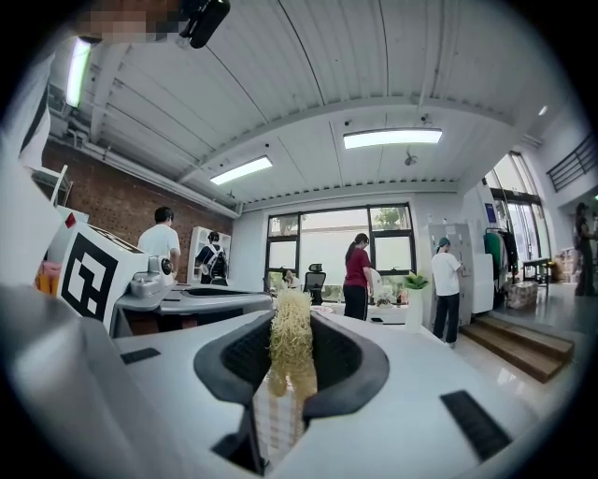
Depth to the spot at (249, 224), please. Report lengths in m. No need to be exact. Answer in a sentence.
Along the camera's viewing axis, the spot at (249, 224) is 3.76 meters out.
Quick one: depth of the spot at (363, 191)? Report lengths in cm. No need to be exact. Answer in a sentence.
The z-distance from the camera to the spot at (363, 191) is 267 centimeters.
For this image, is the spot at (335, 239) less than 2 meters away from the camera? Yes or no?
No
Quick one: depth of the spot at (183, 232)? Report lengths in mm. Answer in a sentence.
The depth of the spot at (183, 232) is 2574 millimeters.
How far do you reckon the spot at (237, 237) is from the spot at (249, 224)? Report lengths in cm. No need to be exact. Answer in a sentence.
The 3D distance between the spot at (237, 237) and the spot at (249, 224) comes to 50 centimeters.
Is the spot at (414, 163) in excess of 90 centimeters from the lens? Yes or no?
Yes
